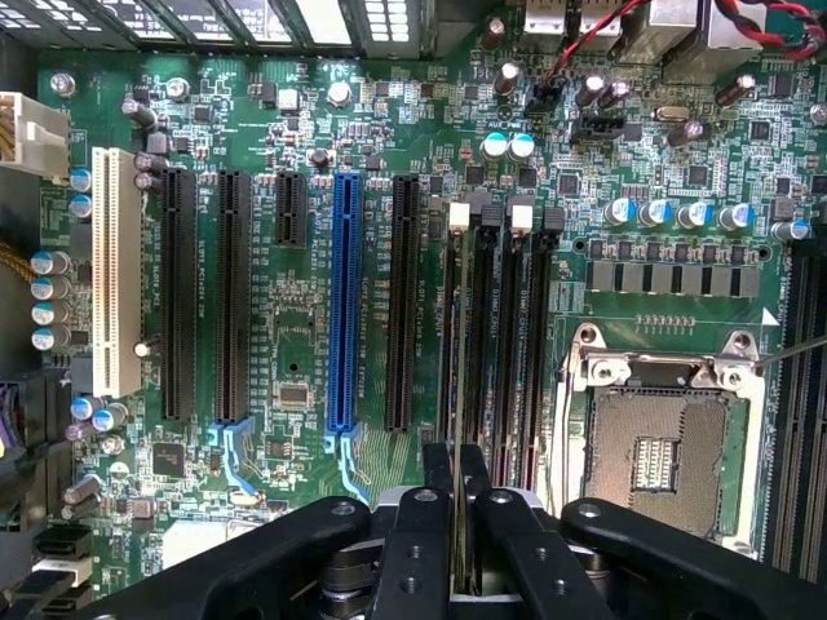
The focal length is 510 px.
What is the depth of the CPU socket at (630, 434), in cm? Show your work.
Physical span ~ 7.8 cm
Endpoints: (552, 430), (761, 443)
Span in the image = sqrt((761 - 552)**2 + (443 - 430)**2) = 209 px
Depth = focal length * physical span / span in the image = 510 * 7.8 / 209 = 19.0 cm
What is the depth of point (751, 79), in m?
0.17
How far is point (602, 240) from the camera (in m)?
0.18
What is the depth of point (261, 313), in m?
0.19
